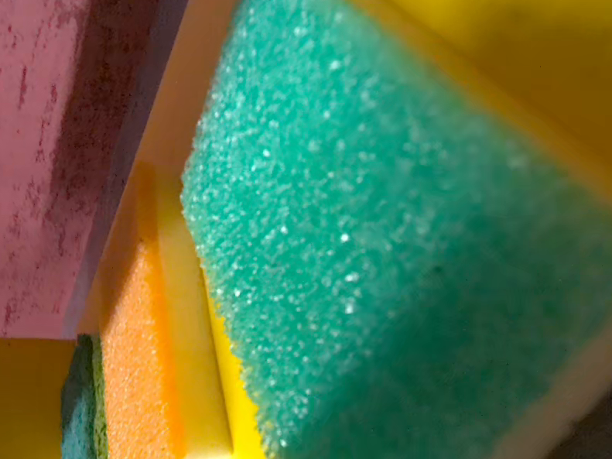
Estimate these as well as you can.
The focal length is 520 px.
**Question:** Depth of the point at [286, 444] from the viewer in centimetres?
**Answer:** 9.3 centimeters

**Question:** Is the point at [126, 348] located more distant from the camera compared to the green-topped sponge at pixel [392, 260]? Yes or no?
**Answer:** Yes

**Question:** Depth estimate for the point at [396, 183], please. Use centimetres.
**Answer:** 7.9 centimeters

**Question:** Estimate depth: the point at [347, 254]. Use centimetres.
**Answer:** 8.7 centimeters

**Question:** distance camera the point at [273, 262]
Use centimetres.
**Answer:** 10.6 centimeters

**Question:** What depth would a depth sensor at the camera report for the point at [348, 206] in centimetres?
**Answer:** 8.8 centimeters

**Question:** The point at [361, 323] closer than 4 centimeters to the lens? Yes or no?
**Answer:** No

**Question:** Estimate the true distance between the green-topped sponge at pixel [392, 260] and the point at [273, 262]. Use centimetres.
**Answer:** 3.4 centimeters

